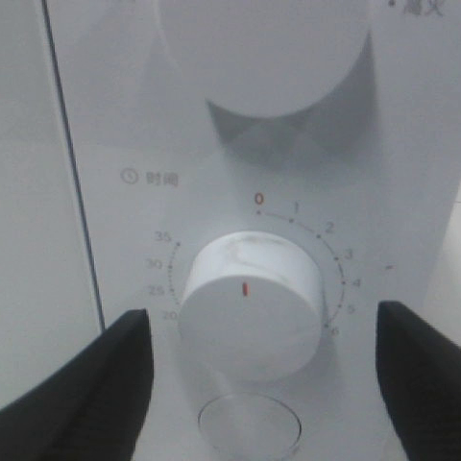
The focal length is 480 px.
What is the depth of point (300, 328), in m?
0.12
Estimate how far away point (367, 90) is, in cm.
10.3
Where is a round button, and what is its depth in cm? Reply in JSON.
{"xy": [249, 423], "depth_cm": 16.6}
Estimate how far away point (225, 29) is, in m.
0.08
